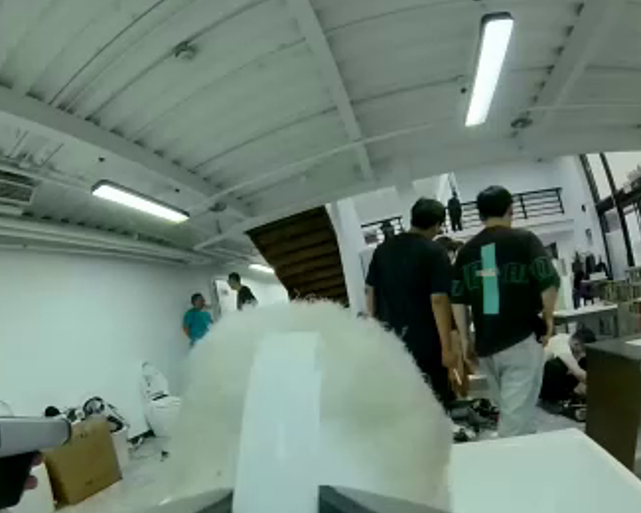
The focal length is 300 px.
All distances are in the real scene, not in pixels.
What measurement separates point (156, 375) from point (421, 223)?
3.577 m

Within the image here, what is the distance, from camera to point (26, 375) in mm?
1857

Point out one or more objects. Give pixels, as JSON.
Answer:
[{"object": "brush", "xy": [310, 385]}]

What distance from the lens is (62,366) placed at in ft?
7.341

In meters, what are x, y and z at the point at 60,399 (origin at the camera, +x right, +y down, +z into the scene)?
(-2.590, 1.262, 2.068)

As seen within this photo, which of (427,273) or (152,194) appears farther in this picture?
(152,194)

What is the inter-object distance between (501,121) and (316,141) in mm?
2044

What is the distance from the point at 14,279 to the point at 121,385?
1685 millimetres

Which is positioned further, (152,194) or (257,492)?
(152,194)

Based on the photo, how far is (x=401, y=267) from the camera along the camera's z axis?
1776 millimetres

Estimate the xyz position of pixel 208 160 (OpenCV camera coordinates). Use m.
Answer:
(-1.089, -0.991, 2.910)

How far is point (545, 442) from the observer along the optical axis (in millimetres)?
773

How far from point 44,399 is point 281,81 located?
3.479 m

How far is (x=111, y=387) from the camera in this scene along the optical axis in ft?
8.809

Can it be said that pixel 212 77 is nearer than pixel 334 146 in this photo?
Yes

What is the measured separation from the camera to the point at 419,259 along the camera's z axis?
1737 mm

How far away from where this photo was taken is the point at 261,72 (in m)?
2.070

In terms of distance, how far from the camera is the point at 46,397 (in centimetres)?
194.5
